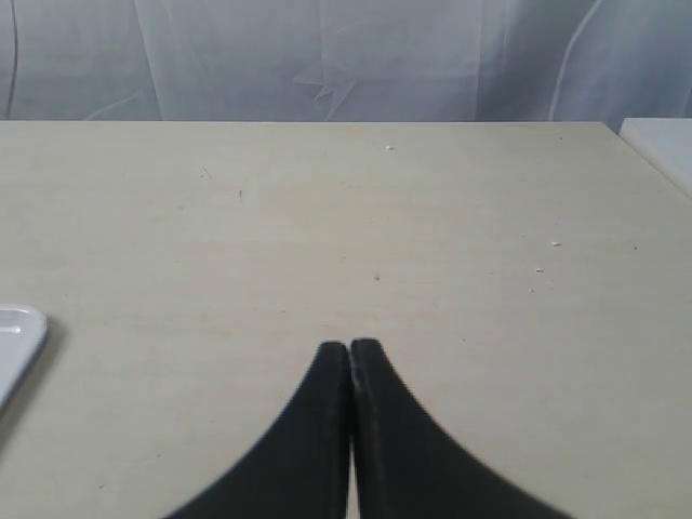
1. quick q: the point at 582,29 under 130 cm from the cam? Return a boolean.
True
2. quick q: the point at 574,135 under 100 cm from the cam? Return a boolean.
True
3. quick q: the point at 213,438 under 40 cm from the cam? Return a boolean.
True
4. quick q: the point at 173,23 under 50 cm from the cam? Return a boolean.
False
5. quick q: the point at 171,267 under 69 cm from the cam? Return a boolean.
True
